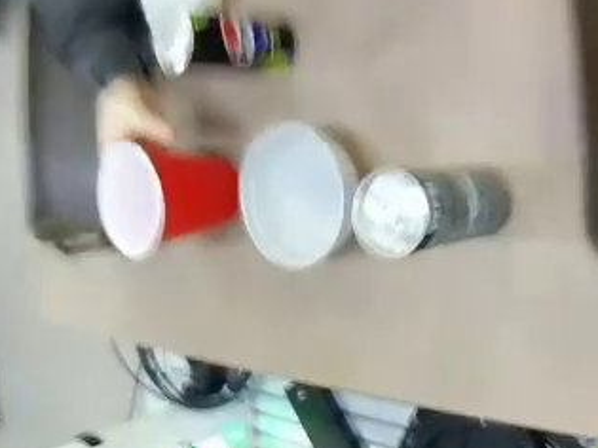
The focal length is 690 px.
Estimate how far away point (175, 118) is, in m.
0.68
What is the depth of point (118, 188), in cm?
57.6
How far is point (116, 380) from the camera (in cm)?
257.3
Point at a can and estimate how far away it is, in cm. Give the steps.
Position in the image: (409, 211)
Edge pixels: (431, 173), (431, 245)
Span in the image = 245 - 173 = 72 px
True span ≈ 4.3 cm
Distance from the camera = focal length × true span / span in the image = 690 × 4.3 / 72 = 41.2 cm
